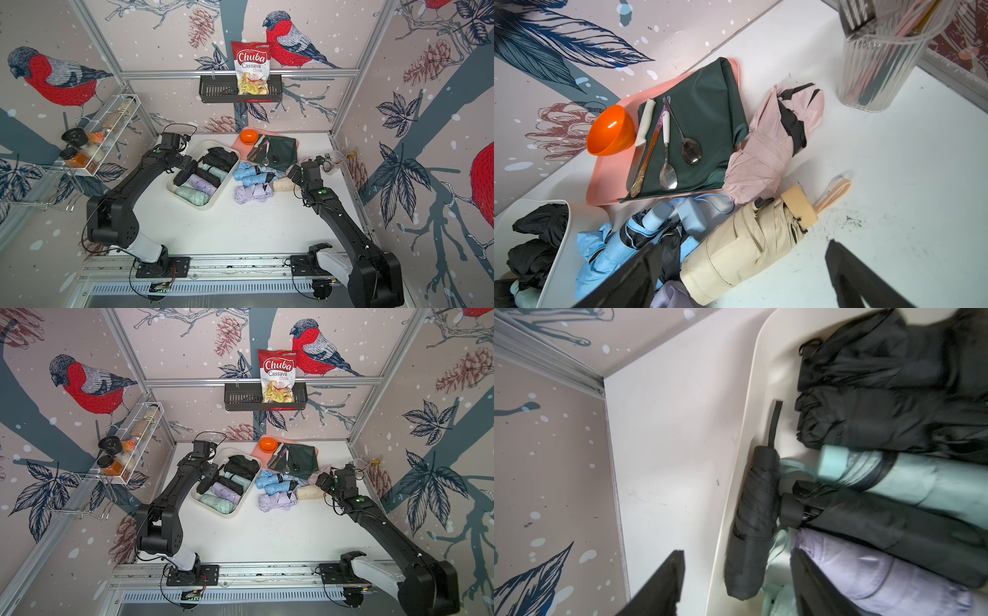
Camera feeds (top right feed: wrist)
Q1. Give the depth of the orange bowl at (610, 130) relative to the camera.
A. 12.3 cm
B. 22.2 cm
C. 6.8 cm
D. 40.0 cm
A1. D

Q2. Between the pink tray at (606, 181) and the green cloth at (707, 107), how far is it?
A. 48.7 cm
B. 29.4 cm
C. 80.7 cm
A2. B

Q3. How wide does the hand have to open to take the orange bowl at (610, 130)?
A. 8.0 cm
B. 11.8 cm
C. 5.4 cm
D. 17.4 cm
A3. B

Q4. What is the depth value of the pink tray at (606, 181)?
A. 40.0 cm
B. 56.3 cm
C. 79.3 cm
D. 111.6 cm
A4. A

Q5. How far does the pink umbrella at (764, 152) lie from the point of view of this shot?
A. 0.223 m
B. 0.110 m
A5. A

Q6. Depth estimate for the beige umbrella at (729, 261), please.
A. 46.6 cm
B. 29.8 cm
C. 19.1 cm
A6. C

